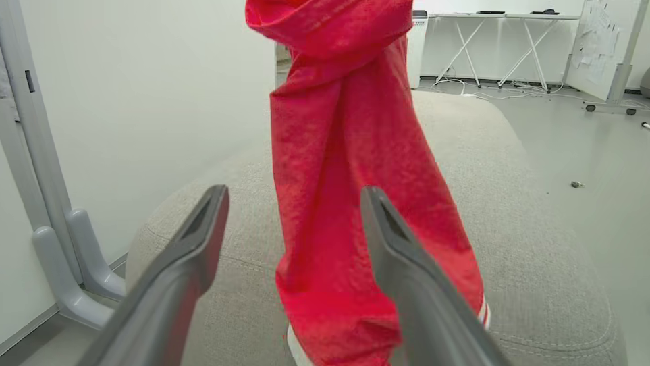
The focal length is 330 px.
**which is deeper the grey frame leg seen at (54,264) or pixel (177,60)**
Pixel (177,60)

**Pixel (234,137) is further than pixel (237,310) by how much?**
77.0 cm

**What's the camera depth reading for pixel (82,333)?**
58.6 cm

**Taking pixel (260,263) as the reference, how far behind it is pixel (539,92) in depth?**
278.3 cm

